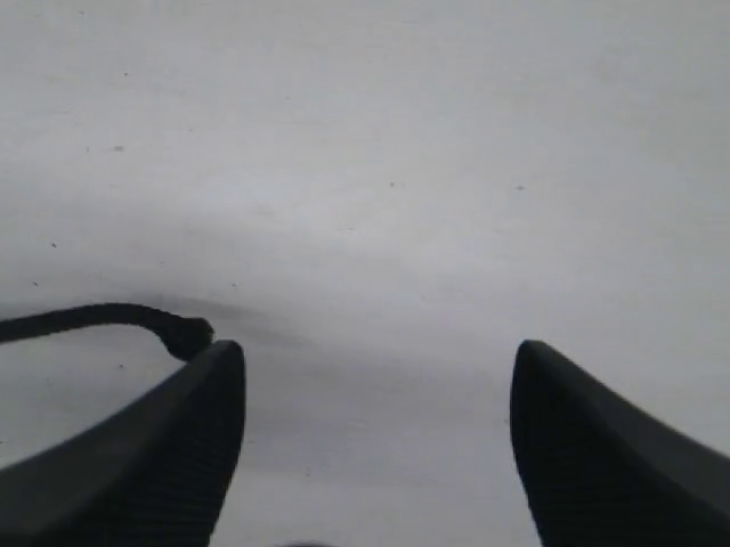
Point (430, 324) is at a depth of 26.7 centimetres.
